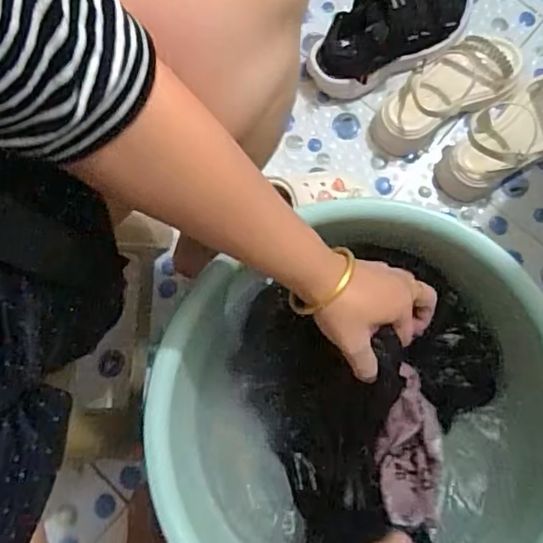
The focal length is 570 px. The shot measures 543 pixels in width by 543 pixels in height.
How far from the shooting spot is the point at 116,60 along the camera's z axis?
26.6cm

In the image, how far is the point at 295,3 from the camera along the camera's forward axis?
0.33m

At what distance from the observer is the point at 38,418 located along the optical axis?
1.380 ft

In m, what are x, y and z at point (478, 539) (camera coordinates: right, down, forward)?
(0.175, 0.215, 0.500)

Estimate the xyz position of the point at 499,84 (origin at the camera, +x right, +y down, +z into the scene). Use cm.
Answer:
(33.0, -27.2, 76.4)

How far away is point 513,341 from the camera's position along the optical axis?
0.52 meters

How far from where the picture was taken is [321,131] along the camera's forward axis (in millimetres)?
813

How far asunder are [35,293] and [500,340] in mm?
390

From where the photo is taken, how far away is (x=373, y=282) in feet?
1.39

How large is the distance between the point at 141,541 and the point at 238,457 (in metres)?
0.13

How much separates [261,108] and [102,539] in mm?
579

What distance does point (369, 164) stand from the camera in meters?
0.79

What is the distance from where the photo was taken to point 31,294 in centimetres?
38.5

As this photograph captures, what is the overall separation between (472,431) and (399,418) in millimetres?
86

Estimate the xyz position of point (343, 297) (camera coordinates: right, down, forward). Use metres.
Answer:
(0.054, 0.014, 0.412)

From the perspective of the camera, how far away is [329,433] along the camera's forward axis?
1.741 feet
